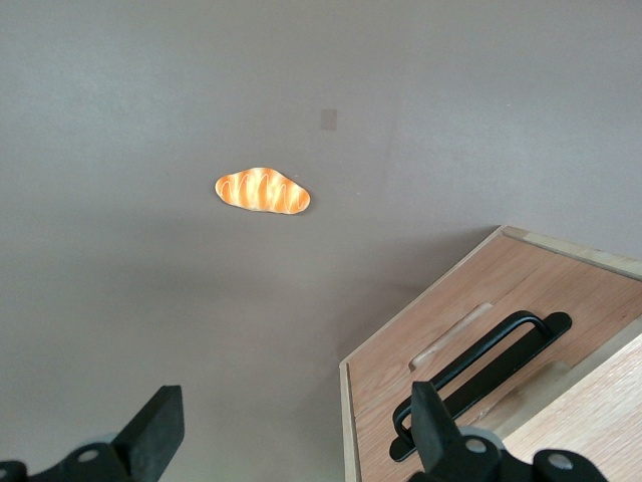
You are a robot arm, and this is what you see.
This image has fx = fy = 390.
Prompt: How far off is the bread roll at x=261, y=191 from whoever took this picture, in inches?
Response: About 21.7 inches.

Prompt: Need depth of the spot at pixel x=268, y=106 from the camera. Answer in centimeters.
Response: Depth: 55.9 centimeters.

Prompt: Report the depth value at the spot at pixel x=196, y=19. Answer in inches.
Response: 21.2 inches or so.

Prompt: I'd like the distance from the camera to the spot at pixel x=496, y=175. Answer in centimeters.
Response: 57.4 centimeters.

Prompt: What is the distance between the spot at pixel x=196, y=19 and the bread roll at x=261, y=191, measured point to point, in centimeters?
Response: Looks like 25.5 centimeters.

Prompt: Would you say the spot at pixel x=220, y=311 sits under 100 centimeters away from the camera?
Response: yes

